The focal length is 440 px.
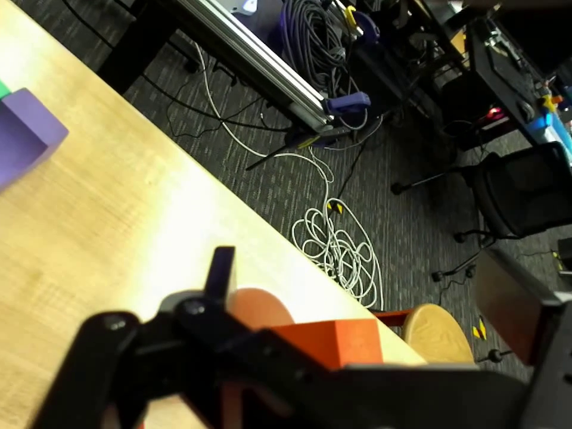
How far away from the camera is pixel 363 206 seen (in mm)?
2777

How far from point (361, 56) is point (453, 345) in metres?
1.291

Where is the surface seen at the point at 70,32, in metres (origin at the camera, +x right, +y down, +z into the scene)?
(-0.753, -0.635, 1.510)

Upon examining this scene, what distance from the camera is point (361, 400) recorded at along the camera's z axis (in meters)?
0.075

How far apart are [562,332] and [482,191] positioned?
2953 millimetres

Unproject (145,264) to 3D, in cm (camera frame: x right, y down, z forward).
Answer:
(-10.6, 3.8, 32.6)

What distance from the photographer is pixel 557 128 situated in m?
2.661

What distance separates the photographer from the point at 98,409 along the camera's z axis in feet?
0.259

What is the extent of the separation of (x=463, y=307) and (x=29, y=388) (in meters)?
3.431

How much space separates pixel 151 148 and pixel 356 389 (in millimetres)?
320

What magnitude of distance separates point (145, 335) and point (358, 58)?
79.82 inches

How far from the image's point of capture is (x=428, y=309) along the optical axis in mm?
1298

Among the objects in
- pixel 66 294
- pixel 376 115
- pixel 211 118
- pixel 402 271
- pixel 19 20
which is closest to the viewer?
pixel 66 294

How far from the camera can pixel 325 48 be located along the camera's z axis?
2.372ft

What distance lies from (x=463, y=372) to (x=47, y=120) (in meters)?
0.267

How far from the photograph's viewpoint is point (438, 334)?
1.291 meters

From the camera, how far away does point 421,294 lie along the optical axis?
115.39 inches

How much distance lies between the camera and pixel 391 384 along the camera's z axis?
0.294ft

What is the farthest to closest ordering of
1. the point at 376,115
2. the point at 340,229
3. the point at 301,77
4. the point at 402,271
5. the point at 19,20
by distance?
the point at 402,271 > the point at 340,229 > the point at 376,115 > the point at 301,77 > the point at 19,20

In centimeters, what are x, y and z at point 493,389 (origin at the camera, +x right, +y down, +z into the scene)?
(4.2, 3.6, 9.0)

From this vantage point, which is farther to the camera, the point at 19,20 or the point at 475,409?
the point at 19,20

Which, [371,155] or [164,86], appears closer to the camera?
[164,86]

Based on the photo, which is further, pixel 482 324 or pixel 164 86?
pixel 482 324
